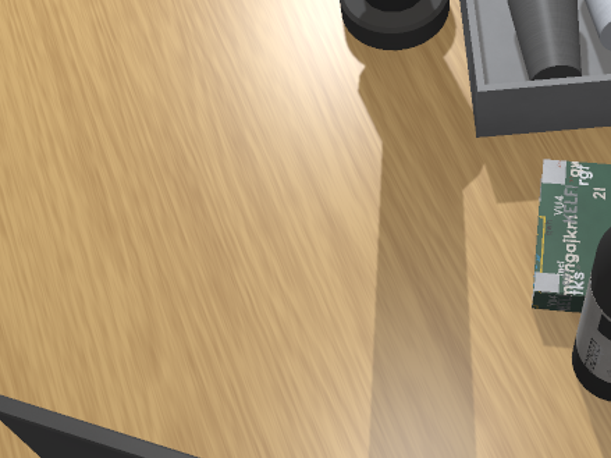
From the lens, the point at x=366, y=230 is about 102.8 cm away.
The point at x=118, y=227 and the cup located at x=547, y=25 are 44.8 cm apart.
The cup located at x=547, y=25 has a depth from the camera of 103.7 cm.
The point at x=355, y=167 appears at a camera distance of 106.2 cm.
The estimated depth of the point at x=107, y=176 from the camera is 109.1 cm.
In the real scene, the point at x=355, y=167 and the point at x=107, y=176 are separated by 24.2 cm, point to point.
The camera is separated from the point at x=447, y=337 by 96.6 cm.
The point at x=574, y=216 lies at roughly 97.1 cm from the camera.
